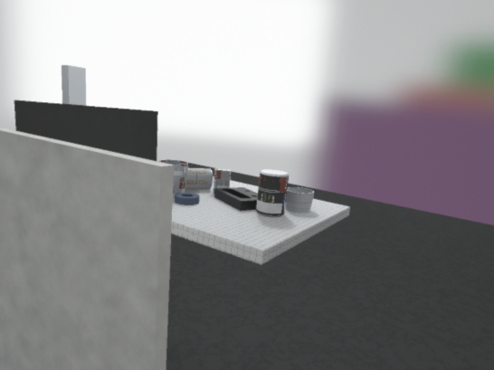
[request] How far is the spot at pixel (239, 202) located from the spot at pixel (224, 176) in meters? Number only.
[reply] 0.18
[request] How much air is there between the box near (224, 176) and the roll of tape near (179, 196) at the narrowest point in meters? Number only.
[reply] 0.11
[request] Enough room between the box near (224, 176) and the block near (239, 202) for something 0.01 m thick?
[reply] Yep
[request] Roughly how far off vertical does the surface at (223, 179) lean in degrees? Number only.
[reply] 0
